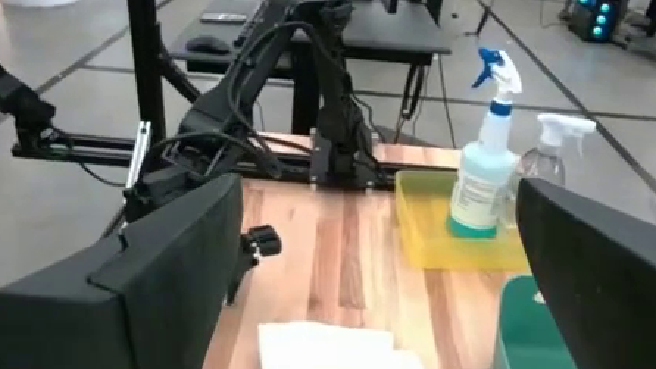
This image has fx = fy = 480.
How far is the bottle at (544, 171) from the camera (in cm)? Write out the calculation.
True size ≈ 7.1 cm
Endpoints: (520, 161), (564, 180)
Size in the image = √((564 − 520)² + (180 − 161)²) = 48 px
Depth = focal length × true size / size in the image = 480 × 7.1 / 48 = 71.0 cm
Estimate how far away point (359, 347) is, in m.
0.564
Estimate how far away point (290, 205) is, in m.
0.877
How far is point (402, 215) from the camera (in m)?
0.824
